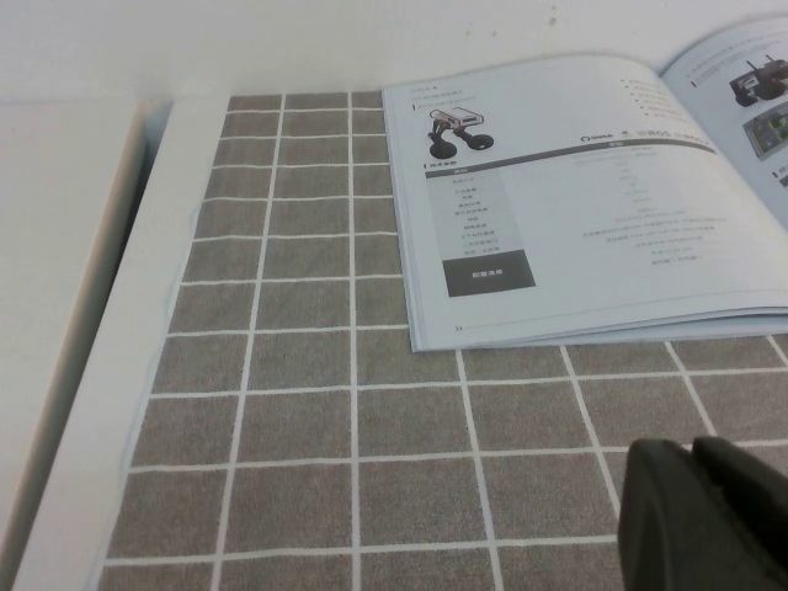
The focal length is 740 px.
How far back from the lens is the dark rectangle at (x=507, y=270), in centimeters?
39.0 centimeters
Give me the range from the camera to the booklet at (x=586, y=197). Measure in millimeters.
434 millimeters
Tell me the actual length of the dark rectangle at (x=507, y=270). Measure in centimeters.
4.4 centimeters
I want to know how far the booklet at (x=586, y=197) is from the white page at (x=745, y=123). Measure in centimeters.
14.9 centimeters
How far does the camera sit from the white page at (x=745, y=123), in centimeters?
49.8 centimeters
